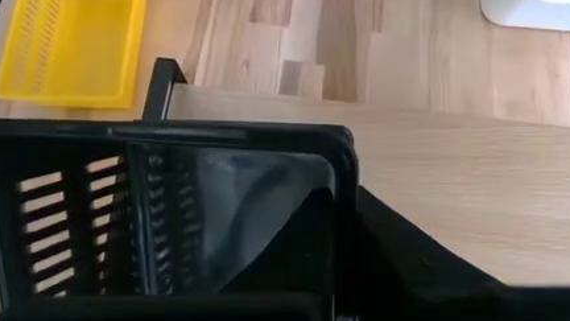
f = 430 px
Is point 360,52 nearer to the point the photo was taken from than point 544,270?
no
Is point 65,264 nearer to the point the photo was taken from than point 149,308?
no
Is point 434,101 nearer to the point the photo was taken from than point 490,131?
no
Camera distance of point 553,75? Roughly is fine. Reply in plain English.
Relative to the camera, point 553,75 sits at a depth of 447mm.
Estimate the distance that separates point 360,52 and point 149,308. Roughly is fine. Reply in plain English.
Measured in 3D, the distance from point 360,52 to point 149,308 is 448mm.
